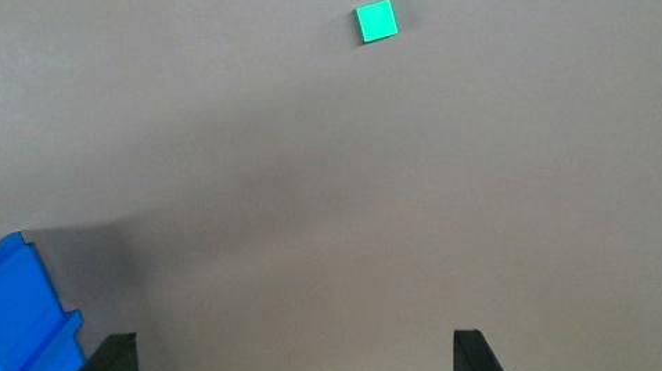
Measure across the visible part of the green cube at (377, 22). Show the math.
True size ≈ 3.7 cm
Edges: (372, 3), (381, 38)
Size in the image = √((381 - 372)² + (38 - 3)²) = 36 px
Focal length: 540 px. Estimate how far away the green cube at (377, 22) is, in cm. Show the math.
Distance = focal length × true size / size in the image = 540 × 3.7 / 36 = 55.5 cm
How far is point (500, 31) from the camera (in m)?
0.573
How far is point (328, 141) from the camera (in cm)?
60.4
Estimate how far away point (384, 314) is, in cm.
66.2
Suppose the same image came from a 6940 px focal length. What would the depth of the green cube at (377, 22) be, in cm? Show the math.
Distance = focal length × true size / size in the image = 6940 × 3.7 / 36 = 713.3 cm
